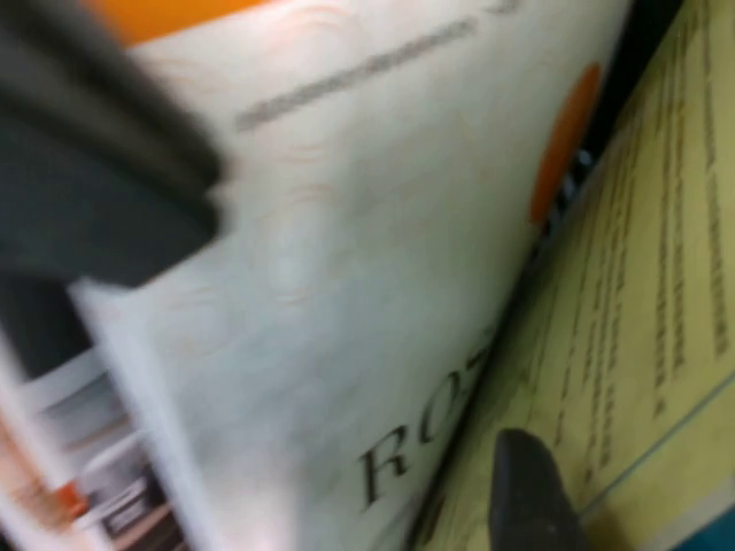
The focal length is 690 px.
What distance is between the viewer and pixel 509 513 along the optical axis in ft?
0.273

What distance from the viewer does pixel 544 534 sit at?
0.079 meters

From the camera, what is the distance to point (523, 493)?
88 millimetres

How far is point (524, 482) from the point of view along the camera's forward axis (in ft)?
0.298
